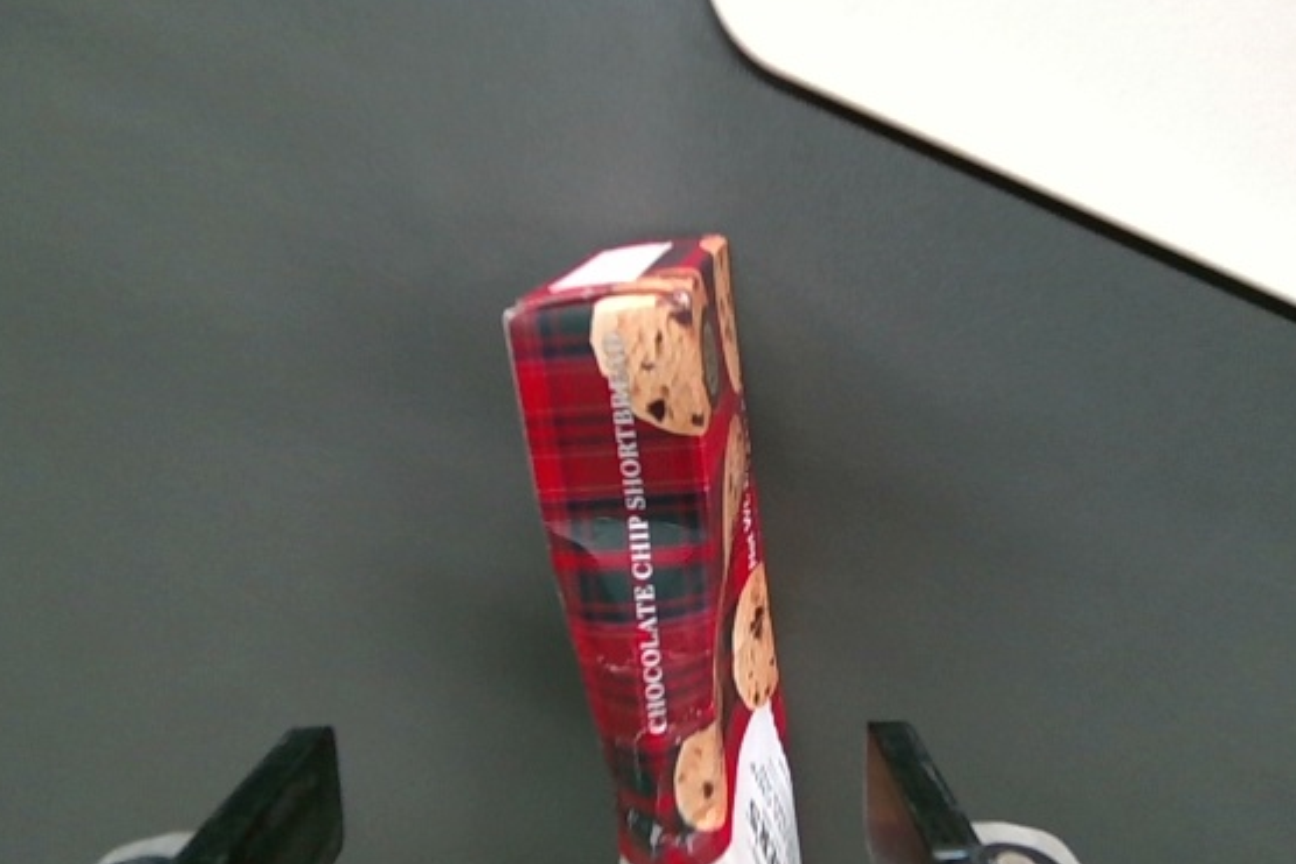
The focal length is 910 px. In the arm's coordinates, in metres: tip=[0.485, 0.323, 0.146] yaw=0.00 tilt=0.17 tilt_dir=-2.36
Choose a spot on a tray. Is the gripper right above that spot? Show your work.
Tray: pixel (1122, 54)
Going straight down, the gripper lands at: (602, 701)
Offset right in the picture ≈ 0.110 m
Offset up in the picture ≈ 0.123 m
Picture right, in the arm's axes = (cos(yaw), sin(yaw)) = (cos(0.00), sin(0.00)) = (1.000, 0.000)
Picture up, in the arm's axes = (-sin(yaw), cos(yaw)) = (0.000, 1.000)
Move = offset right · picture right + offset up · picture up = 0.110 · (1.000, 0.000) + 0.123 · (0.000, 1.000) = (0.110, 0.123) m
Target = tip + move = (0.485, 0.323) + (0.110, 0.123) = (0.595, 0.446) m
Length of the move = √(0.110² + 0.123²) = 0.165 m
Lined up (within 0.02 m)? 0.165 ≥ 0.02, so no
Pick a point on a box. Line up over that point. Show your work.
Box: pixel (663, 613)
Going straight down, the gripper lands at: (602, 701)
Offset right in the picture ≈ 0.012 m
Offset up in the picture ≈ 0.019 m
Picture right, in the arm's axes = (cos(yaw), sin(yaw)) = (cos(0.00), sin(0.00)) = (1.000, 0.000)
Picture up, in the arm's axes = (-sin(yaw), cos(yaw)) = (0.000, 1.000)
Move = offset right · picture right + offset up · picture up = 0.012 · (1.000, 0.000) + 0.019 · (0.000, 1.000) = (0.012, 0.019) m
Target = tip + move = (0.485, 0.323) + (0.012, 0.019) = (0.497, 0.342) m
Length of the move = √(0.012² + 0.019²) = 0.022 m
Lined up already (within 0.02 m)? 0.022 ≥ 0.02, so no
